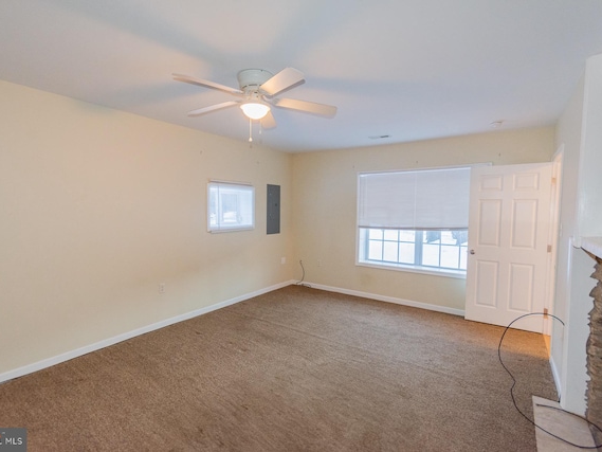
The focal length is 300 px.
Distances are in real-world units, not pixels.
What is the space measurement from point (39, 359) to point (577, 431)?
4268 mm

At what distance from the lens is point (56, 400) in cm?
224

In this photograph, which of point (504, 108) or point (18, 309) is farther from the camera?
point (504, 108)

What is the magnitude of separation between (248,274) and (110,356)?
2.24 meters

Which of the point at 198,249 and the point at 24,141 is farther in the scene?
the point at 198,249

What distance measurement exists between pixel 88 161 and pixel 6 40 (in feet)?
4.22

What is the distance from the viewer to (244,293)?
4830 mm

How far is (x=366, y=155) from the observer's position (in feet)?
16.2

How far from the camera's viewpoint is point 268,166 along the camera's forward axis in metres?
5.15

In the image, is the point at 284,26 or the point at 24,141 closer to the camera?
the point at 284,26

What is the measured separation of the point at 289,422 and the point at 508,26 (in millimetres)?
2758

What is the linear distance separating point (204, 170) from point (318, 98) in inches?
79.9

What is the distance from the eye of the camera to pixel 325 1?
1.47 m

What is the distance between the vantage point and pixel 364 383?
2578mm

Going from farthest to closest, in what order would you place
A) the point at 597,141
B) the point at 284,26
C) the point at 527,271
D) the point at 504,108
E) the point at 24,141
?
the point at 527,271 → the point at 504,108 → the point at 24,141 → the point at 597,141 → the point at 284,26

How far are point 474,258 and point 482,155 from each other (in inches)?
53.7

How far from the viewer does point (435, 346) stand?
328 centimetres

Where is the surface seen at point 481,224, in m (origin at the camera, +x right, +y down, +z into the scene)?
(2.30, -0.01, 3.94)

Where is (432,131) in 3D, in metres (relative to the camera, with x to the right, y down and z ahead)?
(1.67, -1.20, 3.93)

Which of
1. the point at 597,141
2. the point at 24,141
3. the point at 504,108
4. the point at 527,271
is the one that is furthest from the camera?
the point at 527,271

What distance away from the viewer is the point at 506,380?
2.66 m

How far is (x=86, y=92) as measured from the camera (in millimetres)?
2645

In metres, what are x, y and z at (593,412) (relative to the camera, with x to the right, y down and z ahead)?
(1.97, 1.26, 2.11)
